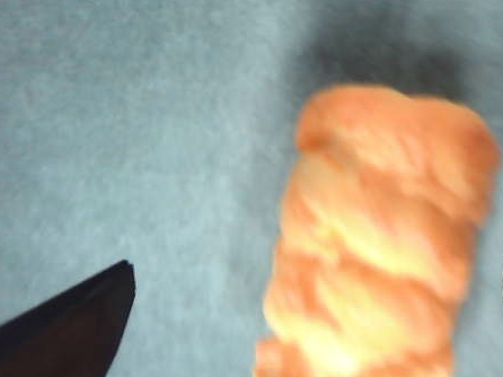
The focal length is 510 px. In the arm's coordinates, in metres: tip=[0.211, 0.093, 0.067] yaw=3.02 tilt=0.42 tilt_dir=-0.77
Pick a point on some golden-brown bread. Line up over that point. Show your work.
Golden-brown bread: at (384, 257)
Where the gripper would land: (331, 266)
Error right in the image ≈ 0.014 m
Error up in the image ≈ 0.004 m
Image right, in the arm's axes = (cos(yaw), sin(yaw)) = (cos(3.02), sin(3.02)) = (-0.993, 0.121)
Image up, in the arm's axes = (-sin(yaw), cos(yaw)) = (-0.121, -0.993)
Move = error right × image right + error up × image up = 0.014 × (-0.993, 0.121) + 0.004 × (-0.121, -0.993) = (-0.014, -0.002) m
New position = tip + move = (0.211, 0.093) + (-0.014, -0.002) = (0.197, 0.091) m
Length of the move = √((-0.014)² + (-0.002)²) = 0.014 m
Lined up already (within 0.02 m)? 0.014 < 0.02, so yes
